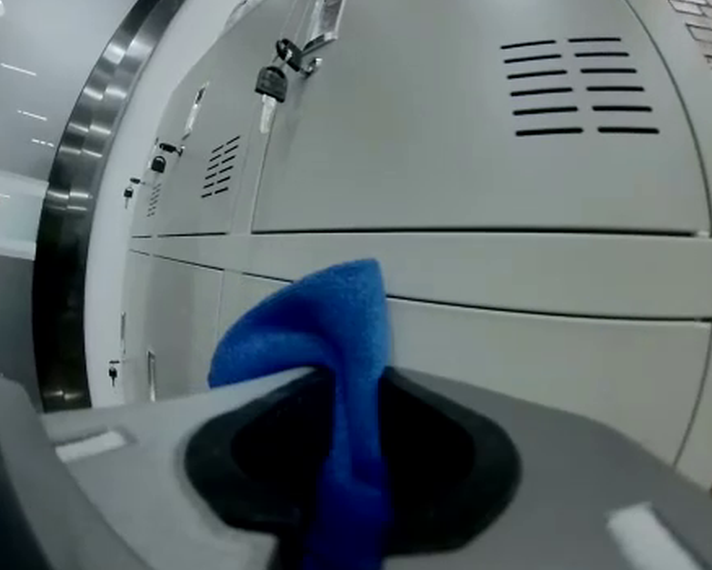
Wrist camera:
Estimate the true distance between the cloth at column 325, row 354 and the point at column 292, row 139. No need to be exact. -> around 15 cm
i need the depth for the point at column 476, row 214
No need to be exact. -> around 10 cm
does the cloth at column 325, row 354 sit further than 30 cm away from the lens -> no
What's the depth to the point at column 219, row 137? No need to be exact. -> around 24 cm
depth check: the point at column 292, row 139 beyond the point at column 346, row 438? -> yes
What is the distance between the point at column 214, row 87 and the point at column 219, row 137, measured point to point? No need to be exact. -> around 16 cm
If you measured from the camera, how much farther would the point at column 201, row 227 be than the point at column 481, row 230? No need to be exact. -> around 14 cm
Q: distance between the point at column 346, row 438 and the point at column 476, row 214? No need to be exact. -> around 12 cm
